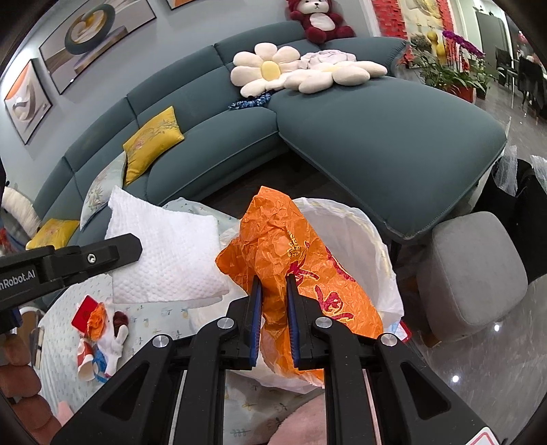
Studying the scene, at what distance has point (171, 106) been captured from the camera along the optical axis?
1.065 m

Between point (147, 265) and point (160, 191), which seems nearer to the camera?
point (147, 265)

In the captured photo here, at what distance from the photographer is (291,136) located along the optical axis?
2.459 ft

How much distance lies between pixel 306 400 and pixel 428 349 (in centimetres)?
48.0

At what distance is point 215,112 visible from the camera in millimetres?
1149

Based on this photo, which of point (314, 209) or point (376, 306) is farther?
point (314, 209)

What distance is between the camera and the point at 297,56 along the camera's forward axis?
1073mm

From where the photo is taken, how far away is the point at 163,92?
1.069 m

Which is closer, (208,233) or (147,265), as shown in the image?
(147,265)

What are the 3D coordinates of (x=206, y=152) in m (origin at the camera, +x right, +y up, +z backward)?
(-0.297, 0.339, -0.843)

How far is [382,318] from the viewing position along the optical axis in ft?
0.588

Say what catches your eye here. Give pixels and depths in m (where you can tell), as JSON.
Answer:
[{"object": "grey stool", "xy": [472, 274]}, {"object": "crumpled orange plastic wrapper", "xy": [284, 240], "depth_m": 0.115}, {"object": "towel", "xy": [171, 253], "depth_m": 0.142}]

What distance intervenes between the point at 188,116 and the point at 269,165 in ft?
2.052

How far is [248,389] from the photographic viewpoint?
0.208m

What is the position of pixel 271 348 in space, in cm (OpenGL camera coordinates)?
(-0.2, -7.1, -11.4)

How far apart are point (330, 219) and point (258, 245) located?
20.6cm

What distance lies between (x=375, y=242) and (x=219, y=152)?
2.607 feet

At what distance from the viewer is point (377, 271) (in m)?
0.215
